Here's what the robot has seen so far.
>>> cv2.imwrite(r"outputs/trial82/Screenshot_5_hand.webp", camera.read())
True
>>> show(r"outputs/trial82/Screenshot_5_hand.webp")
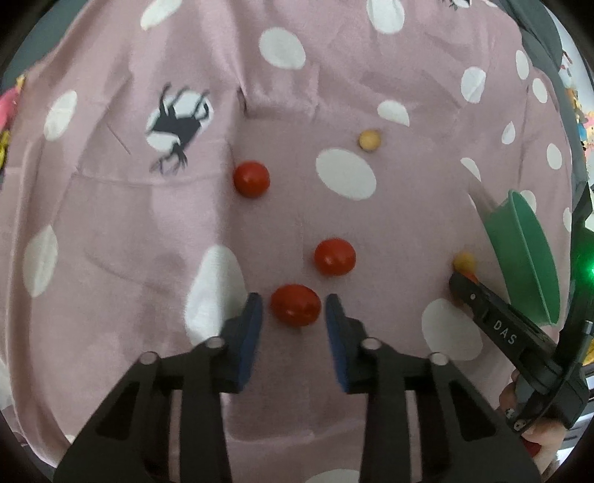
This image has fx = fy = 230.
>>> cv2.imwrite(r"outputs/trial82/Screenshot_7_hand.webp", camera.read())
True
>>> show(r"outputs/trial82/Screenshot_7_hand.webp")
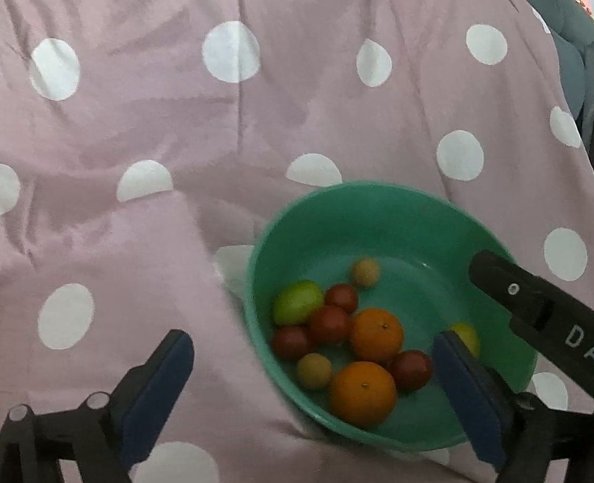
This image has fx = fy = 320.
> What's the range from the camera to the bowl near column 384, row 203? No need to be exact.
11 in
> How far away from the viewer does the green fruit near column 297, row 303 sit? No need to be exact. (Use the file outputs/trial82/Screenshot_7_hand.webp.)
9 in
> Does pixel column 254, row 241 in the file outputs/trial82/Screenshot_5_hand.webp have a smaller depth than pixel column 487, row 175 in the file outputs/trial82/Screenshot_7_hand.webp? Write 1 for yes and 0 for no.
1
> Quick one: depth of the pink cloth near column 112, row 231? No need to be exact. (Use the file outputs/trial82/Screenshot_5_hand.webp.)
5 in
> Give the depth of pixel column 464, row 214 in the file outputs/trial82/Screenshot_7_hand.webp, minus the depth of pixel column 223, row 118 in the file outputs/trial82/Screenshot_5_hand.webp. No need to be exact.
3 in
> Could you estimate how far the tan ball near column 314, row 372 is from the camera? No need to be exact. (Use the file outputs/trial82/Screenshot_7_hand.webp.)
8 in
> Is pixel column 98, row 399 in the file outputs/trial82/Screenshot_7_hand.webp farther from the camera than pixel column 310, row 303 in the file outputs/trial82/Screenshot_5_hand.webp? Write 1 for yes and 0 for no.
0
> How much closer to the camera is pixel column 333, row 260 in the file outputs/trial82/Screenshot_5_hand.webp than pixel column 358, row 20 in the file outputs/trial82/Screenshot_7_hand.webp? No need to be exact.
7 in
